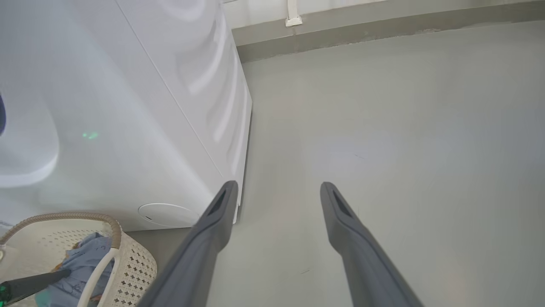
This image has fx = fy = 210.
Give me the depth of pixel 190,254. Give it in millimetres. Leave out the unit.
Answer: 64
Answer this for the image: pixel 339,43 closer to the camera than pixel 395,175?
Answer: No
which is nearer, pixel 152,140 or pixel 331,27
Answer: pixel 152,140
400 millimetres — is pixel 399,45 closer than that to the camera?
Answer: No
What's the distance from my viewpoint to pixel 165,91? Give it in millimetres. Leave out the unit.
Answer: 236
